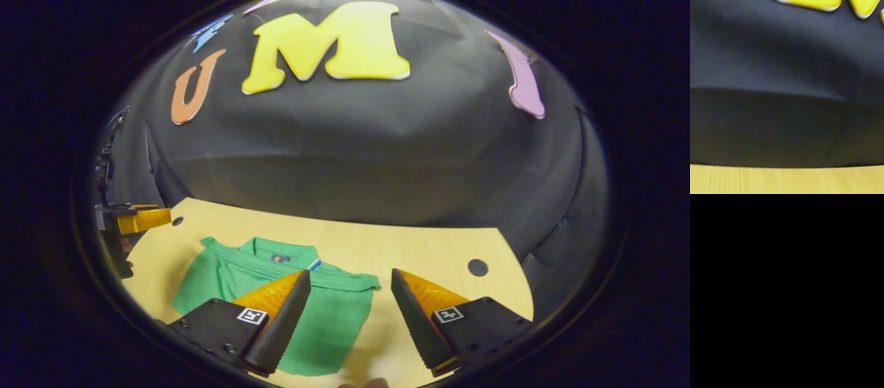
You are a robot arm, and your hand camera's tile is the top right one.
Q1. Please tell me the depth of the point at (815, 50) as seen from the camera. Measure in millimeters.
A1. 314mm

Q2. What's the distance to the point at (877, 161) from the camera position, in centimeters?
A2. 46.0cm

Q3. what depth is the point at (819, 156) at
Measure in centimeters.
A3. 40.3cm

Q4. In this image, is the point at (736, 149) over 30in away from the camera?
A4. No

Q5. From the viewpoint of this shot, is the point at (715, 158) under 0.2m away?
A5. No

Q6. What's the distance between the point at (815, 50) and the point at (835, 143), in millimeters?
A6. 207mm

